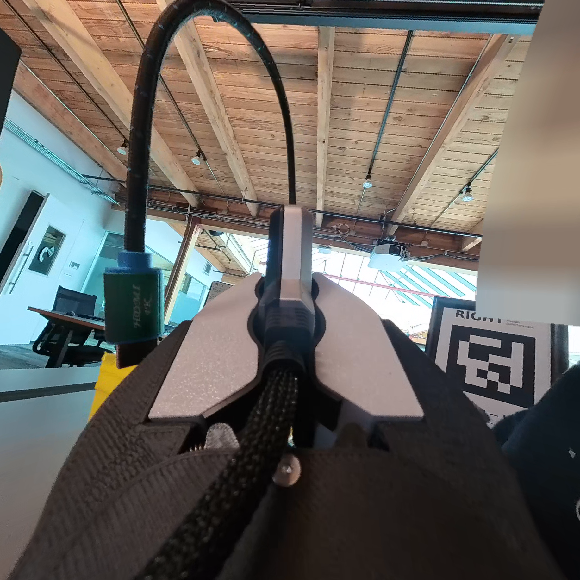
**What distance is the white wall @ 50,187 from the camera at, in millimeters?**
4164 mm

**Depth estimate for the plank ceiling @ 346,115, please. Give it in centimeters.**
280.2 cm

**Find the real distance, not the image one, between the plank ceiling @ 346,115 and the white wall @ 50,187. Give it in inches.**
185.1 in

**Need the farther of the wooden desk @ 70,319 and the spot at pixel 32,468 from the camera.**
the wooden desk @ 70,319

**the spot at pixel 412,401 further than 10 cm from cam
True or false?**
false

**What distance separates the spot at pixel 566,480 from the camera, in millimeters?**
198 mm

